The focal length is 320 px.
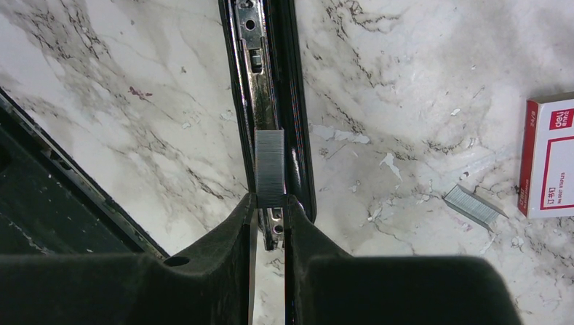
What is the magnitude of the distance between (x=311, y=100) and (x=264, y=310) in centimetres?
17.6

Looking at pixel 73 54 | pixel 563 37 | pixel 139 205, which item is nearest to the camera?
pixel 563 37

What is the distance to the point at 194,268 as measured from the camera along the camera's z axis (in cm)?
6.6

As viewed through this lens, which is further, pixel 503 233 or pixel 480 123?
pixel 503 233

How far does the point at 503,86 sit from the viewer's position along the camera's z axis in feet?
0.532

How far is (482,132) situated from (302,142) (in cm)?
10.0

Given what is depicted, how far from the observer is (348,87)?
17.2 cm

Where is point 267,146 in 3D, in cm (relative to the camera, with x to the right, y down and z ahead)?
(-0.9, -0.7, 14.2)

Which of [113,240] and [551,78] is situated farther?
[113,240]

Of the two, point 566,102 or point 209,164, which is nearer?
point 566,102

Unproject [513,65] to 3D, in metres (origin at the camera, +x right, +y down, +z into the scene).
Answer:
(0.114, -0.049, 0.157)

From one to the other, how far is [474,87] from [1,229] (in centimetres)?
35.0

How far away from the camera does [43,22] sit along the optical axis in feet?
0.581

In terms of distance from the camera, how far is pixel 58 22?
0.176 metres

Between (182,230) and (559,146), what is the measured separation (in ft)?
0.767

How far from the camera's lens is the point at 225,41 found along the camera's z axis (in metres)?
0.169

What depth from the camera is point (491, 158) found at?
0.179 meters

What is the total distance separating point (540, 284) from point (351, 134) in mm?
168

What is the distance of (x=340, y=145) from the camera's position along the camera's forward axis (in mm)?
187

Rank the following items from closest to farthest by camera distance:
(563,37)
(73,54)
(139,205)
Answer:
1. (563,37)
2. (73,54)
3. (139,205)

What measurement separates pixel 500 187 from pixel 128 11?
23.4 cm

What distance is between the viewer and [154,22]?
170 millimetres

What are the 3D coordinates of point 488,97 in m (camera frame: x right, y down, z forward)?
(0.106, -0.034, 0.165)
